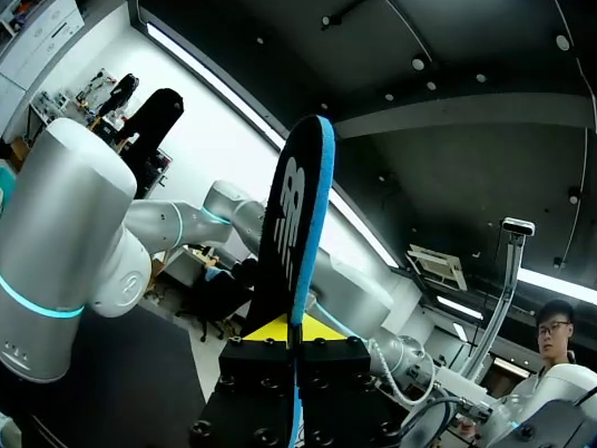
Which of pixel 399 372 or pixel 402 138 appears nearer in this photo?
pixel 399 372

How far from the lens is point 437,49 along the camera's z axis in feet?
4.325

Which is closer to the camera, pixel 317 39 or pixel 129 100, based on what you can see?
pixel 317 39

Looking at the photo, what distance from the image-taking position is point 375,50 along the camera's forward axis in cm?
177.0

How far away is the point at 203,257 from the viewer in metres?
2.538

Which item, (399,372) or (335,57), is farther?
(335,57)

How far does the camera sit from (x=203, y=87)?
2.684 metres

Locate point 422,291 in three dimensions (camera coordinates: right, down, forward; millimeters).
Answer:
(2831, 1530, 4677)

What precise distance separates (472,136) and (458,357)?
5.553 metres

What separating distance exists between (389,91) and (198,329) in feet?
11.198

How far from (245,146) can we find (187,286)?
211.7 cm

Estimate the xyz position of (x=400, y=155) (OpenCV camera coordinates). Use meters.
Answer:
(1.407, -0.946, 2.941)

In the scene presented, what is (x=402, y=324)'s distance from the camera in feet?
15.446

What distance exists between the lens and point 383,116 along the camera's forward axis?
82.46 inches

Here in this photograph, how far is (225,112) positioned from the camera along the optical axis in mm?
2900

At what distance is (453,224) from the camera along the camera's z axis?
3166 mm

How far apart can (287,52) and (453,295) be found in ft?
17.400

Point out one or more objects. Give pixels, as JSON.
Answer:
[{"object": "insole", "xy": [296, 220]}]
